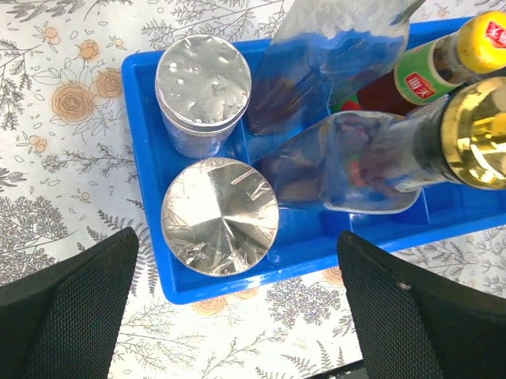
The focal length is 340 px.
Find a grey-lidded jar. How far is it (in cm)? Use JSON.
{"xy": [203, 74], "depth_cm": 19.9}
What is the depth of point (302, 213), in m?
0.366
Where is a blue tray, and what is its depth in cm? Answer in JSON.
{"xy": [424, 223], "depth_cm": 32.8}
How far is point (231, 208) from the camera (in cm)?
19.6
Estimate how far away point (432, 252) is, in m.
0.398
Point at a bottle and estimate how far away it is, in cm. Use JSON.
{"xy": [473, 51], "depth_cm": 19.0}
